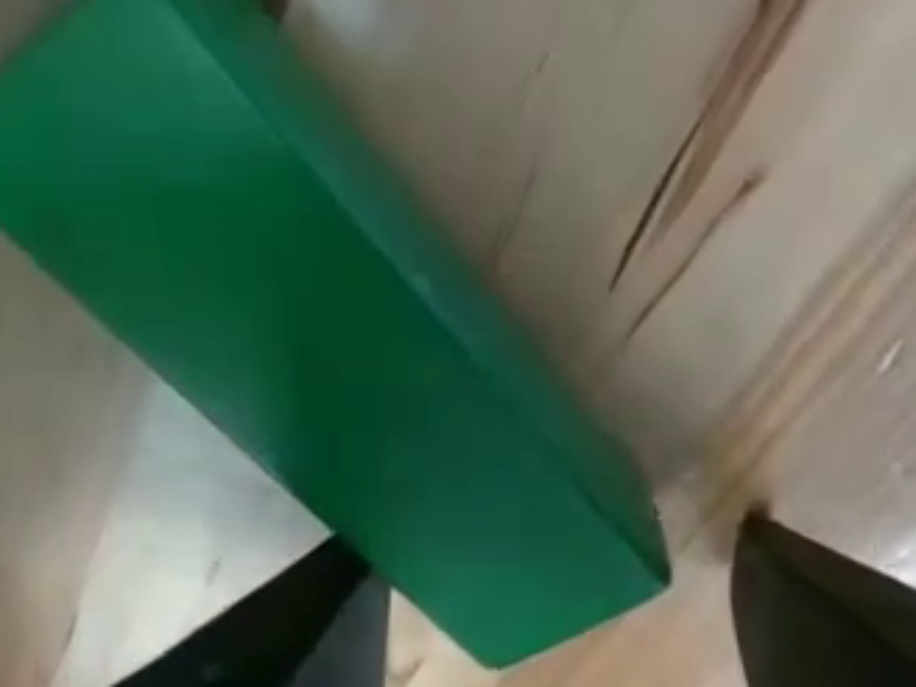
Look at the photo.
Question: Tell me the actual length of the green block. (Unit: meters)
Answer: 0.070 meters

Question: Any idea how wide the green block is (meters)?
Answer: 0.025 meters

